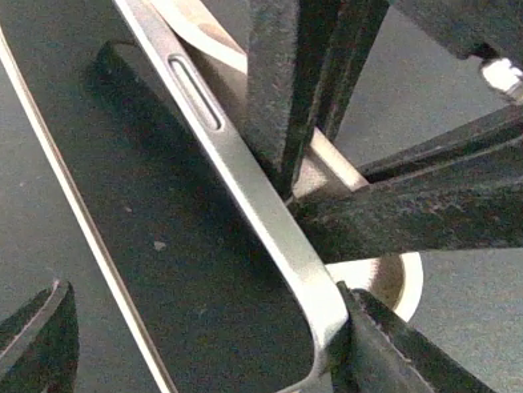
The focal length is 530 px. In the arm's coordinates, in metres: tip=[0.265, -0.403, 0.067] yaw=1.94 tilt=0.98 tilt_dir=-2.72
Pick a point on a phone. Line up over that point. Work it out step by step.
Phone: at (230, 305)
Where the gripper would land: (205, 325)
Offset right in the image ≈ 0.005 m
Offset up in the image ≈ 0.002 m
Image right, in the arm's axes = (cos(yaw), sin(yaw)) = (cos(1.94), sin(1.94)) = (-0.361, 0.933)
Image up, in the arm's axes = (-sin(yaw), cos(yaw)) = (-0.933, -0.361)
Move = offset right × image right + offset up × image up = 0.005 × (-0.361, 0.933) + 0.002 × (-0.933, -0.361) = (-0.004, 0.004) m
Target = tip + move = (0.265, -0.403) + (-0.004, 0.004) = (0.261, -0.399) m
Distance to move = √((-0.004)² + 0.004²) = 0.006 m
Already lined up (within 0.02 m)? 0.006 < 0.02, so yes
